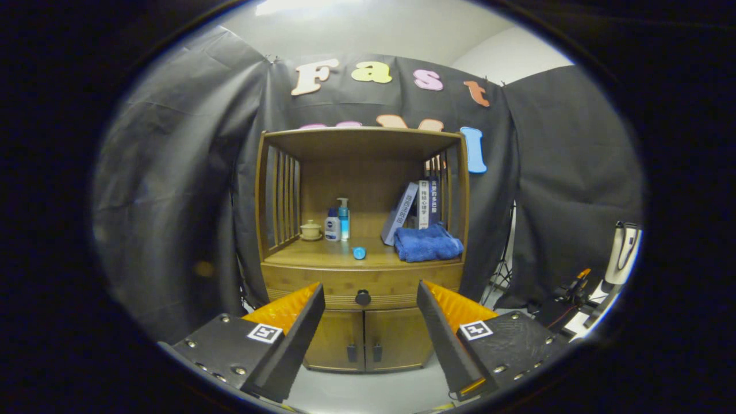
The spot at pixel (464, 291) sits 100.0 centimetres from the camera.
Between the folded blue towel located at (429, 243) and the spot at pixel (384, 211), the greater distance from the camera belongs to the spot at pixel (384, 211).
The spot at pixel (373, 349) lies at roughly 45.2 centimetres from the camera.
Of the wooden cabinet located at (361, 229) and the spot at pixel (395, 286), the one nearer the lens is the spot at pixel (395, 286).
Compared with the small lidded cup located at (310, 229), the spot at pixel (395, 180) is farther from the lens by 11.6 centimetres.
